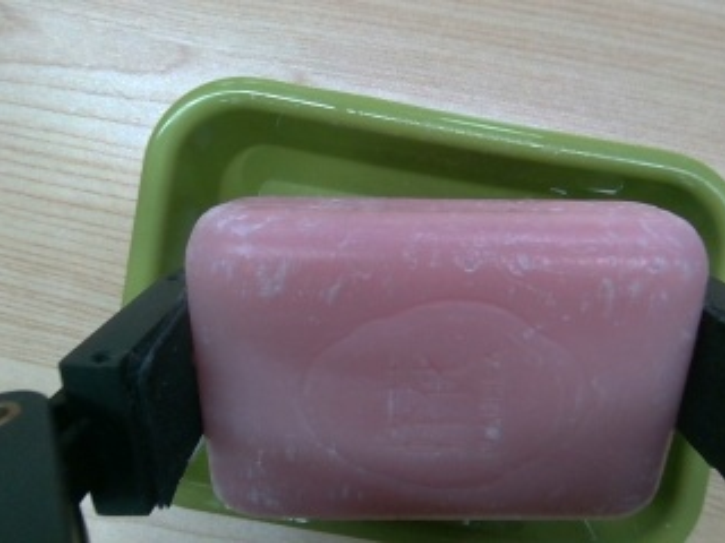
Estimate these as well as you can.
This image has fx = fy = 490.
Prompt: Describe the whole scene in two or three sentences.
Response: A pink bar of soap with a worn oval imprint sits between the two black jaws of a gripper. Beneath it is a green rectangular tray with rounded corners. The tray rests on a light surface with a wood grain.

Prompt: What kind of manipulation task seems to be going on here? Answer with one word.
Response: Grasping

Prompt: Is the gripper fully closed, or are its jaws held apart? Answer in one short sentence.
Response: The gripper's jaws are held apart, with an object between them.

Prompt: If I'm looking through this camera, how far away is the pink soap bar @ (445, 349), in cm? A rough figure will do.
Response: 7

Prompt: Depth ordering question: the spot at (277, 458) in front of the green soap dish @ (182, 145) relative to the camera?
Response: yes

